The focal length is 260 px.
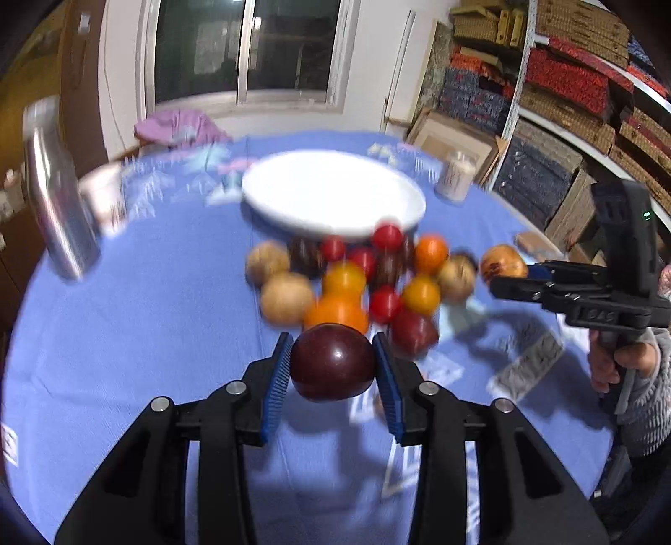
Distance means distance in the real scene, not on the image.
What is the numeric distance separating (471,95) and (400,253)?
1.59 metres

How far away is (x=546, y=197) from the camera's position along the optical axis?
0.88m

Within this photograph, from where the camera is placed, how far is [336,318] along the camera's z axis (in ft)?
0.57

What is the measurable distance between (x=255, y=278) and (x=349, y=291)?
0.271 feet

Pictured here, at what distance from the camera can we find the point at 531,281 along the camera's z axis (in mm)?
148

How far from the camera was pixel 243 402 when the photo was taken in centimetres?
7.0

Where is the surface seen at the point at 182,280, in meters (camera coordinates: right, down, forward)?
(-0.149, 0.004, 0.229)

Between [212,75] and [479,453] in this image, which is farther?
[212,75]

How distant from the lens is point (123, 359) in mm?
156

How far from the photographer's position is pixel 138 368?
15.5 centimetres

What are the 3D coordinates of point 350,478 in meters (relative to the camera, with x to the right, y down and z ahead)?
(0.013, 0.130, 0.128)

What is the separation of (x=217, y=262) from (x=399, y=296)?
185 millimetres

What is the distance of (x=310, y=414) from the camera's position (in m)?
0.16

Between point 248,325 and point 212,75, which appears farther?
point 212,75

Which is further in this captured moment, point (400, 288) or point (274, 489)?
point (400, 288)

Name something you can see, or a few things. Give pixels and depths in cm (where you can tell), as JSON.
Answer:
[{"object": "can", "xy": [457, 175], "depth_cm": 40.2}, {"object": "dark maroon fruit", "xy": [334, 371], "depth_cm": 10.0}, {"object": "steel flask", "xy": [59, 201]}, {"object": "white oval plate", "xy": [331, 196], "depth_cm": 37.0}, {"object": "paper cup", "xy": [105, 196]}]

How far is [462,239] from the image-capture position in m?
0.35

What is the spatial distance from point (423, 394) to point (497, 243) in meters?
0.39
